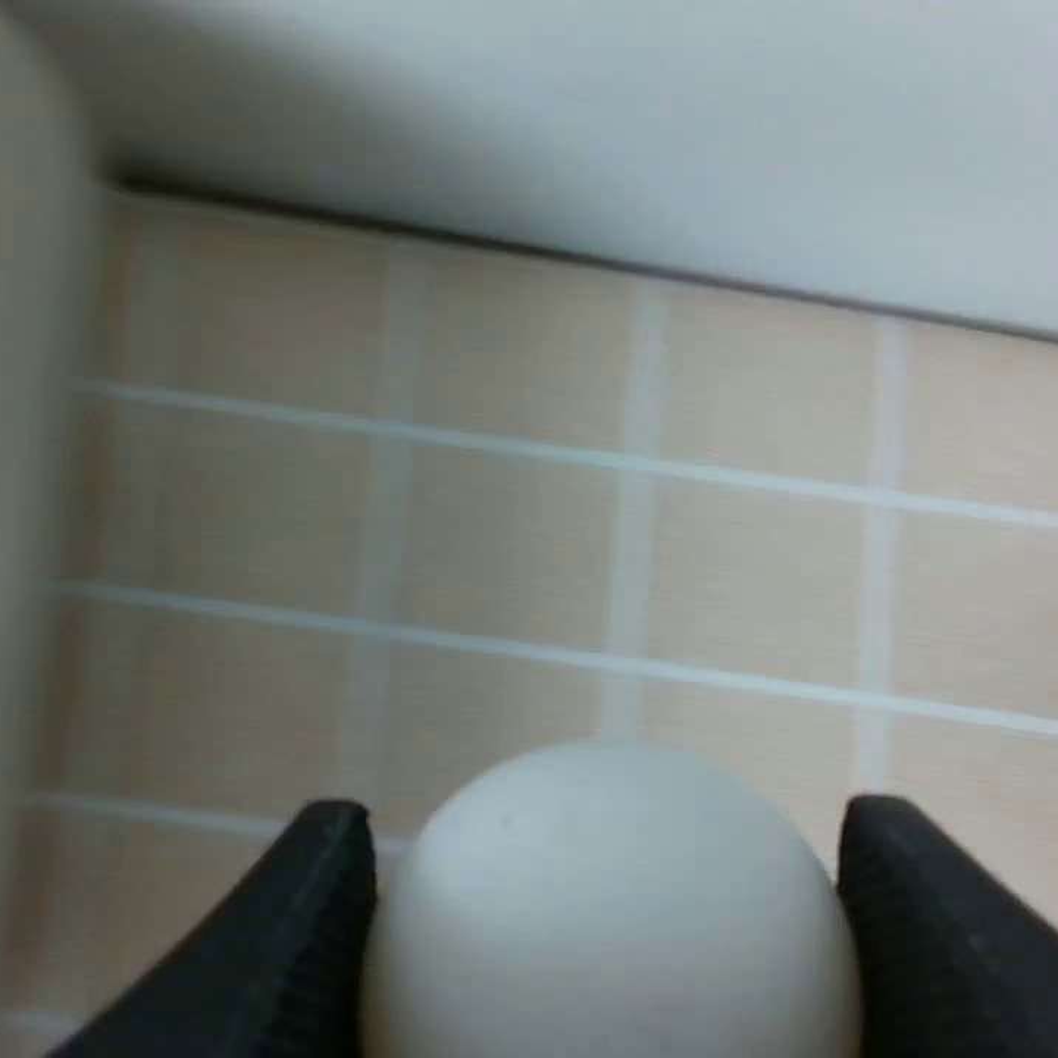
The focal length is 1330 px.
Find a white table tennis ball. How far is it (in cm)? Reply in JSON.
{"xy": [612, 923], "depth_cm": 9.0}
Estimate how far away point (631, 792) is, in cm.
9.7
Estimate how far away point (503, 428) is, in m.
0.25
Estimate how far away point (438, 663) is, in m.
0.24
